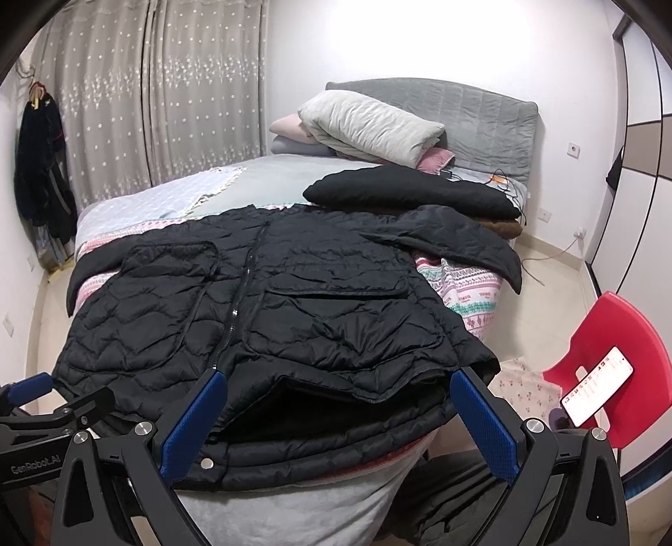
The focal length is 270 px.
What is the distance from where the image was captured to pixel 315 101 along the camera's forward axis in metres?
1.623

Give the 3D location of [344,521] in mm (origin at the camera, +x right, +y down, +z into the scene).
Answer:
(7, 214, 157)

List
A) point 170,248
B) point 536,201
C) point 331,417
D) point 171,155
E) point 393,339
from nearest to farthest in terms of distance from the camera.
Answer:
1. point 331,417
2. point 393,339
3. point 170,248
4. point 536,201
5. point 171,155

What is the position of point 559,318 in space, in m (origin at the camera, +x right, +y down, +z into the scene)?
(1.298, 0.234, 1.134)

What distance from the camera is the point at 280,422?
0.677ft

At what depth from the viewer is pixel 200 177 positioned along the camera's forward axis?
1.344 m

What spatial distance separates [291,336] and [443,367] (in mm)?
159

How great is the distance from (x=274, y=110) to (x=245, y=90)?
458mm

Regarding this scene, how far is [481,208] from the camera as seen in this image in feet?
2.324

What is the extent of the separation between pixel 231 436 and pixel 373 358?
0.158 meters

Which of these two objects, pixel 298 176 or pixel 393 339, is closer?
pixel 393 339

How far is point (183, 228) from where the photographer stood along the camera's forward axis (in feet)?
2.003

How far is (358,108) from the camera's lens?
5.194 feet

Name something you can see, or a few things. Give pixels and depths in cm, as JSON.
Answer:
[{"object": "patterned bed", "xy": [468, 300], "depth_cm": 43.5}]

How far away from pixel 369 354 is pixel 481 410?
0.182 metres

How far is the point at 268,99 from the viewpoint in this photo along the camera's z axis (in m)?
2.721

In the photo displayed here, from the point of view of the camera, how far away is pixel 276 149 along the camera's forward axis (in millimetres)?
2075

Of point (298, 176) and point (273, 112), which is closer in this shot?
point (298, 176)
